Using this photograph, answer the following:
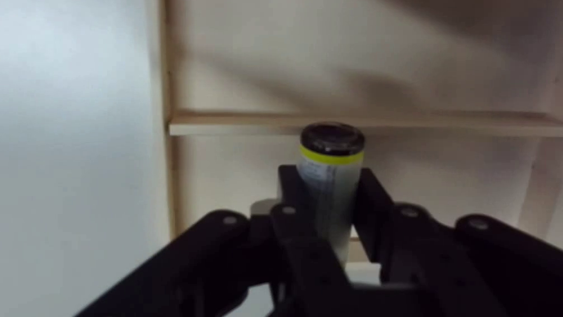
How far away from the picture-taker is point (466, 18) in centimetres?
24.3

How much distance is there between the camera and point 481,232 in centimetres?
12.2

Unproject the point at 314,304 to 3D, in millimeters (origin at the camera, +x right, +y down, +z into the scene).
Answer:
(6, 28, 81)

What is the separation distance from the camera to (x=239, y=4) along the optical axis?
22.1 cm

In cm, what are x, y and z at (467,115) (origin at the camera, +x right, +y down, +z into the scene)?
(11.5, -2.7, 26.4)

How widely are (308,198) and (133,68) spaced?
0.445ft

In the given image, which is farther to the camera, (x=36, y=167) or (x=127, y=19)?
(x=36, y=167)

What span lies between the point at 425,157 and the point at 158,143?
166 millimetres

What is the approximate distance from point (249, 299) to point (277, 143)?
11.9 cm

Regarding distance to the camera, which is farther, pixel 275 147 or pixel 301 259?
pixel 275 147

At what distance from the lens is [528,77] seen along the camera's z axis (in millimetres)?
262

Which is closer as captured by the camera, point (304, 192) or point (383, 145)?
point (304, 192)

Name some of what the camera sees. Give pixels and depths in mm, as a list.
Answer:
- bottle (331,175): 150 mm

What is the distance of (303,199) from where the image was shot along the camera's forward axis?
0.140m

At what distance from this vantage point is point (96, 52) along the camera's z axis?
0.724 feet

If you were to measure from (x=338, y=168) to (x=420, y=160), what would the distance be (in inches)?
5.43

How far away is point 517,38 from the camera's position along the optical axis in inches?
9.93

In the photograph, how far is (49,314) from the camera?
0.902 ft
